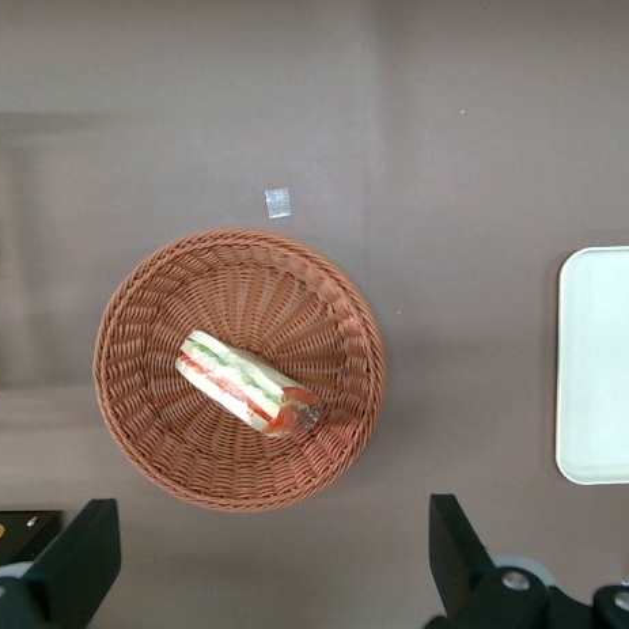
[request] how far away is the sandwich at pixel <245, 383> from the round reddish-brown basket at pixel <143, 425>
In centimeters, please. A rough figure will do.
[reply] Approximately 15 cm.
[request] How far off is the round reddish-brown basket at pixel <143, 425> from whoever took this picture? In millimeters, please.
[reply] Roughly 564 mm from the viewpoint.
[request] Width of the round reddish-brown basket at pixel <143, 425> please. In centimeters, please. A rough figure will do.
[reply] It measures about 29 cm.
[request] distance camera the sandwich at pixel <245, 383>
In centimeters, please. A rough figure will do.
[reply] 49 cm.
